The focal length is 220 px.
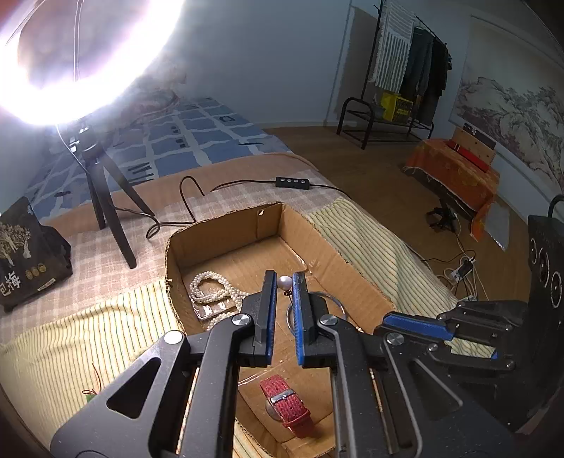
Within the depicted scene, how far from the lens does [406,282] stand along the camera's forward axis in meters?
0.290

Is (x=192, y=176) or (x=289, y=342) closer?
(x=289, y=342)

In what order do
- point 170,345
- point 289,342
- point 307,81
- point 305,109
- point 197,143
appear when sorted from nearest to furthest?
1. point 170,345
2. point 289,342
3. point 197,143
4. point 307,81
5. point 305,109

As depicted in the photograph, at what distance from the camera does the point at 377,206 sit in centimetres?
104.8

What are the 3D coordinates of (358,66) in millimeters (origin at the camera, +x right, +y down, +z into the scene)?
(768, -1568, 1678)

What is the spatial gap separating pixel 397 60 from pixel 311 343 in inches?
86.52

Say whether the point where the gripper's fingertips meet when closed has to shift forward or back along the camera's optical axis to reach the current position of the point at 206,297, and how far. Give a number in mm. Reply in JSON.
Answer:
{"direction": "forward", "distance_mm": 95}

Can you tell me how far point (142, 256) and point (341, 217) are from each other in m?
0.335

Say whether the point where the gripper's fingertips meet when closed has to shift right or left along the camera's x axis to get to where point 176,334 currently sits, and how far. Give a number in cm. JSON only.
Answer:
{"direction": "left", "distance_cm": 4.0}

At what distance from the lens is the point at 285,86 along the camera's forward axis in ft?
5.059

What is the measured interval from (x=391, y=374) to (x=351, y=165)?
4.812 ft

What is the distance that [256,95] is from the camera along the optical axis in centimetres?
148.4

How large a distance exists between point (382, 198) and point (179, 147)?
1.033m

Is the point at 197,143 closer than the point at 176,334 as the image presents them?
No

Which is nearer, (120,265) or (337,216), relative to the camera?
(120,265)

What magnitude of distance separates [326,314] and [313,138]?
68.90 inches

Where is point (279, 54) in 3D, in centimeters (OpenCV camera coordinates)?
(-2.0, -129.7, 131.6)

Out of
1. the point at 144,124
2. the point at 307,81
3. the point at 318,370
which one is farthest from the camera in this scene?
the point at 307,81

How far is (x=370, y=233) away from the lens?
1.173 feet

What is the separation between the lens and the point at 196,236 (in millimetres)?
248

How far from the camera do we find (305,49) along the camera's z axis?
136.0 centimetres

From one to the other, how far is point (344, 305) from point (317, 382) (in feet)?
0.331

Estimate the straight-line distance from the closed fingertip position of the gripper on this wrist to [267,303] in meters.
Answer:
0.042

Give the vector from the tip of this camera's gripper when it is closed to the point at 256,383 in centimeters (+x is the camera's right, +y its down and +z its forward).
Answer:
(-2.6, 12.6, 4.2)

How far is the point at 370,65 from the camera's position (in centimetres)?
129.0

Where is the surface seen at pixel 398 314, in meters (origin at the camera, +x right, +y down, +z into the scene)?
(0.091, 0.072, 0.142)

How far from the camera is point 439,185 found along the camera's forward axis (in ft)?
4.094
